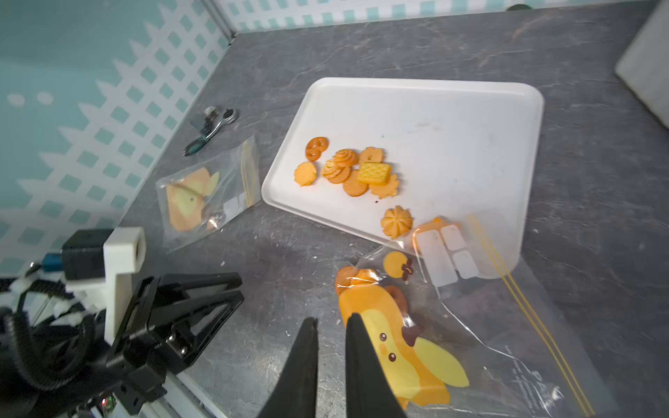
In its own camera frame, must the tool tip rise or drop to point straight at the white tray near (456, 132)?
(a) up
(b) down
a
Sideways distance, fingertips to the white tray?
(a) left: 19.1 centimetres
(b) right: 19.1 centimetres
b
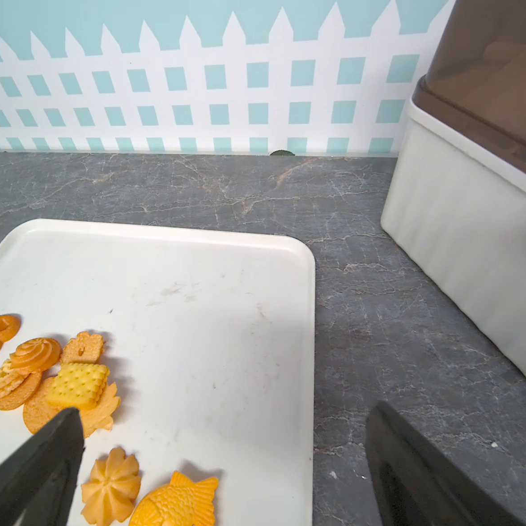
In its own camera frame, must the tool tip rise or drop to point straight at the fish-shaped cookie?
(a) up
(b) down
b
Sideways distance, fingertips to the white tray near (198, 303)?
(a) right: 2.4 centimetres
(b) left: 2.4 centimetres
b
